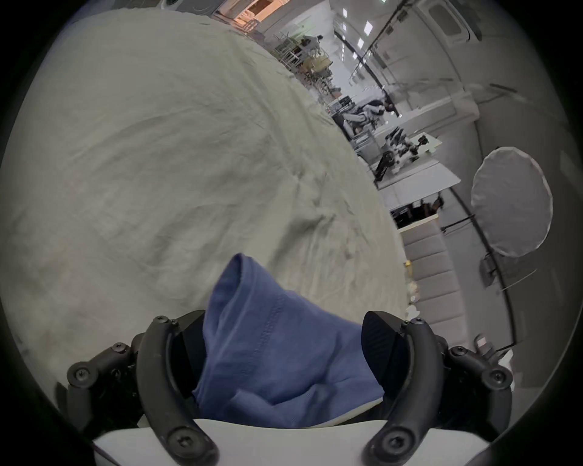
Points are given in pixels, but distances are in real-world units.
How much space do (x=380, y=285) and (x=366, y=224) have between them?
0.531 feet

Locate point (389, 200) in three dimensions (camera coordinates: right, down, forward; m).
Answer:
(1.867, -0.629, 2.946)

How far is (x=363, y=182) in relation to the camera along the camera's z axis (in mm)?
641

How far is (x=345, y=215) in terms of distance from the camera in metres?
0.319

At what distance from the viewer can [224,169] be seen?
0.442ft

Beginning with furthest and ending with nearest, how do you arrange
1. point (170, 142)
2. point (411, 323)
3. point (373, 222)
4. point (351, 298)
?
point (373, 222) → point (351, 298) → point (170, 142) → point (411, 323)

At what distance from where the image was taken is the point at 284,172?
0.202 metres

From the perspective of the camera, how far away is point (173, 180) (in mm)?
97

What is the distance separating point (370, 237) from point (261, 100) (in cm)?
40.6

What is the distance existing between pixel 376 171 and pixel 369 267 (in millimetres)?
2907

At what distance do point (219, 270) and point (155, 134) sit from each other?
0.376 feet

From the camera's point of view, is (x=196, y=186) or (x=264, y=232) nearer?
(x=196, y=186)

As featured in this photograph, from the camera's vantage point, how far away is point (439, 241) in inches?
38.10

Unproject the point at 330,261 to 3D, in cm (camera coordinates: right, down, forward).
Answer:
(5.0, 3.5, 21.9)

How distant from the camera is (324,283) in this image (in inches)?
7.57

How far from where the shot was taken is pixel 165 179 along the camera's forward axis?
9.2 cm

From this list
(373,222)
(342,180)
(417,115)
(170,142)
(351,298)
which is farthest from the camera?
(417,115)

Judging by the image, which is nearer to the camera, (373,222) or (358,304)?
(358,304)

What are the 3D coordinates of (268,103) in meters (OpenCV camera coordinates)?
(-0.041, -0.230, 0.246)

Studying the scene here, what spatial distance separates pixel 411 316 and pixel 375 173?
8.724 feet

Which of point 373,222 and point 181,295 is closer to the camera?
point 181,295

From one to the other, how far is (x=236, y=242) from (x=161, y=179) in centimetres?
7.0

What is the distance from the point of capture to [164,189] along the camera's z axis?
90 millimetres
